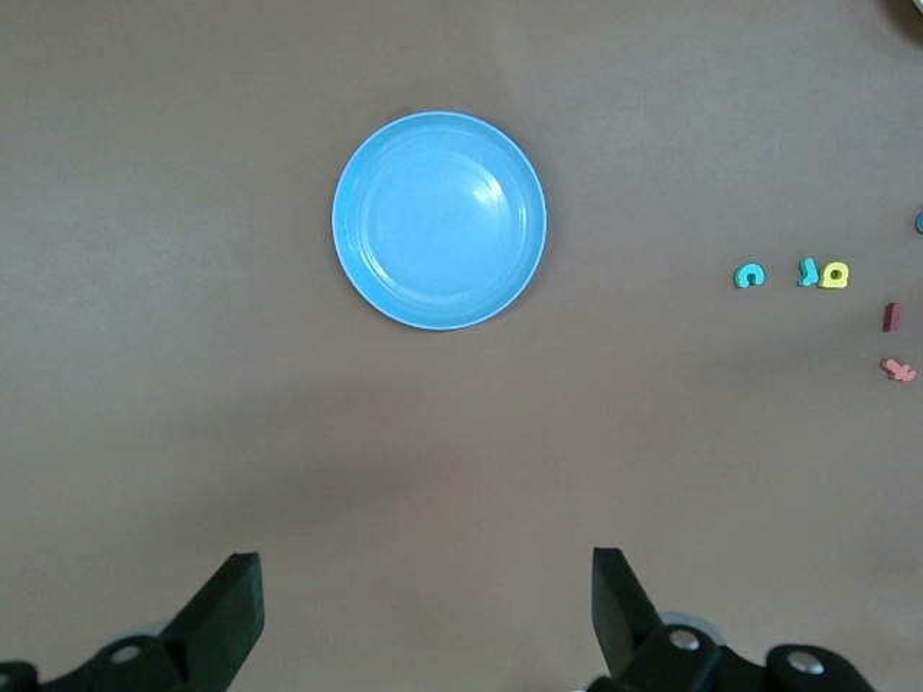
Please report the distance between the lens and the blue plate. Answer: approximately 53.5 centimetres
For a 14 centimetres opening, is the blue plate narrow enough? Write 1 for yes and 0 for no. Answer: 0
